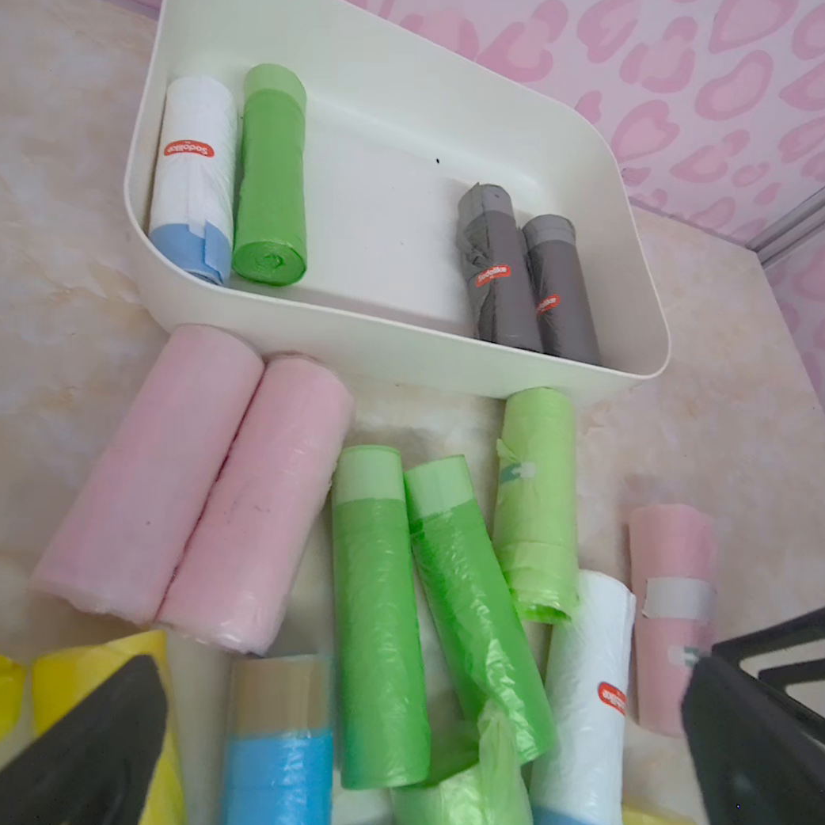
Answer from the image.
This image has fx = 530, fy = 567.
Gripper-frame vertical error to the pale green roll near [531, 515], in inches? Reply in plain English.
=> It's 4.6 inches down in the gripper's frame.
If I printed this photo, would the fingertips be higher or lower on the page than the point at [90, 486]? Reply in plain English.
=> In the photo, the fingertips appear lower than the point at [90, 486].
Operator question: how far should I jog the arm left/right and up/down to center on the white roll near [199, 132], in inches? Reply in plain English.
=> Roughly 5.2 inches left and 2.8 inches up.
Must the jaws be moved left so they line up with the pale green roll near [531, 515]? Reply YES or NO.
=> NO
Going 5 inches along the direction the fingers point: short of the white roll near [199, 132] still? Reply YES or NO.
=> YES
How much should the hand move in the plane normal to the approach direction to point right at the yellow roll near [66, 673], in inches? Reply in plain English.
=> Move the gripper 5.1 inches left and 3.4 inches down.
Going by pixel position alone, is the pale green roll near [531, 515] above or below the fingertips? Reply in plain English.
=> The pale green roll near [531, 515] appears above the fingertips in the photo.
